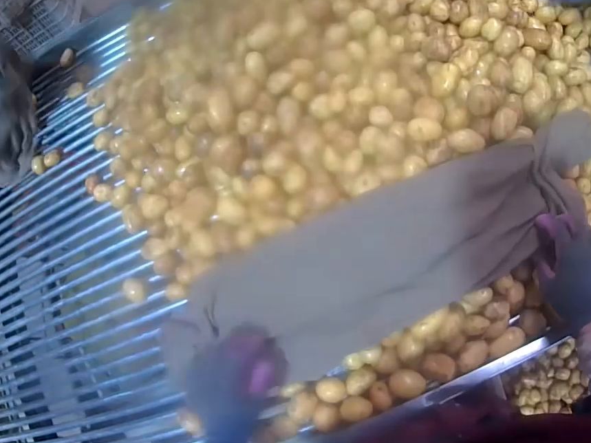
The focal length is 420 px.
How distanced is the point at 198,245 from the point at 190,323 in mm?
126

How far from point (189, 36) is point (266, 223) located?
397mm

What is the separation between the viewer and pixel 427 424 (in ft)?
1.474

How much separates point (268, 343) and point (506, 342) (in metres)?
0.330

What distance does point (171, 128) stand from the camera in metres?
0.651

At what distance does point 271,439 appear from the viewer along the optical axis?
0.566 meters

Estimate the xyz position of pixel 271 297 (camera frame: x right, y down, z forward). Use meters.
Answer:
(-0.035, 0.103, 0.575)

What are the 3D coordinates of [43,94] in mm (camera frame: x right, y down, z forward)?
(-641, -292, 879)

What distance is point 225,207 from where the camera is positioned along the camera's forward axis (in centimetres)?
59.2

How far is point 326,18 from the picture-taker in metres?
0.587

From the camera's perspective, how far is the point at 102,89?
0.785 m

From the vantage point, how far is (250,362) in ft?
1.769

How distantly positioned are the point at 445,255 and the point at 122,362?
0.549 m

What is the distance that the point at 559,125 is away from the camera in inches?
19.63

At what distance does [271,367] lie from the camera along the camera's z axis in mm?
558

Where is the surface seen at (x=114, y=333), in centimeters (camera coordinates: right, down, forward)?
(-32.3, 19.4, 67.4)
